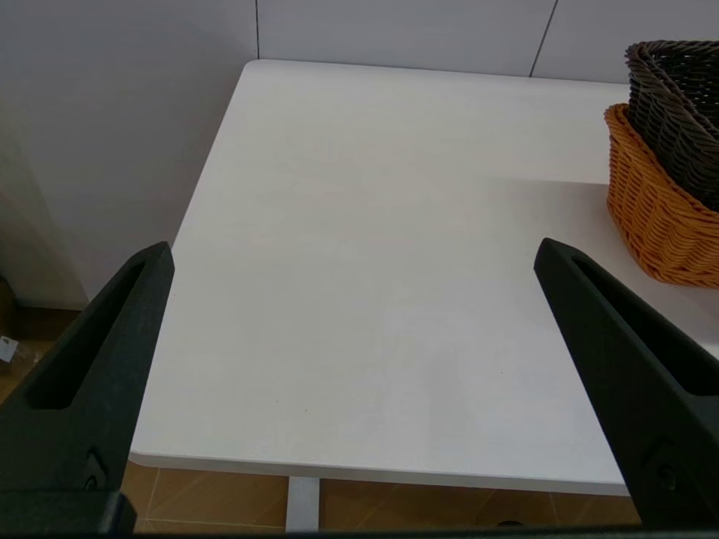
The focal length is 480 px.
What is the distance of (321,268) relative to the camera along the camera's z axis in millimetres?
398

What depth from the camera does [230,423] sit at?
0.959 feet

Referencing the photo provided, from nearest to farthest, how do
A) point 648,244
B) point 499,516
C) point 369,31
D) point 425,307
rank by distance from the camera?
point 425,307, point 648,244, point 369,31, point 499,516

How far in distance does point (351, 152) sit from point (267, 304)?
233 mm

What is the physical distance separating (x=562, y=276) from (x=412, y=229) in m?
0.33

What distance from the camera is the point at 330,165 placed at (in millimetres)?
504

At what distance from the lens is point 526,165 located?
547 millimetres

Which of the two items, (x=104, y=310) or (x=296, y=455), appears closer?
(x=104, y=310)

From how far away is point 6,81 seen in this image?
0.68 m

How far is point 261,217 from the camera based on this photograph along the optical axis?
1.426ft

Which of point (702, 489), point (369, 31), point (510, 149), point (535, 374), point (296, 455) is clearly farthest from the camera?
point (369, 31)

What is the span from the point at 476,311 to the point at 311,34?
47.0 centimetres

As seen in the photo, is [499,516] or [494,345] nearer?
[494,345]

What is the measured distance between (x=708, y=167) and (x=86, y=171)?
0.85 metres

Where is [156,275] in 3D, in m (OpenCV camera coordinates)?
(-0.044, 0.001, 0.102)

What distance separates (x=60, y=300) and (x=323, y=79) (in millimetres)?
843

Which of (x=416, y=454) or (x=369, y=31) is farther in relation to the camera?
(x=369, y=31)

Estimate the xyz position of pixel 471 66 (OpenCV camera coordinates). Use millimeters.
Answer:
(157, -288, 698)

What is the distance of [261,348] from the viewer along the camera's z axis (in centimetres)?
33.4

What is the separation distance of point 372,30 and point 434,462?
0.57 metres

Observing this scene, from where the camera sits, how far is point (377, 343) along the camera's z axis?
0.35m

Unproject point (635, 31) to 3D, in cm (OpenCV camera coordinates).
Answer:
(36.9, -32.0, 67.5)

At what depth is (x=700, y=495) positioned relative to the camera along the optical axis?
0.07m
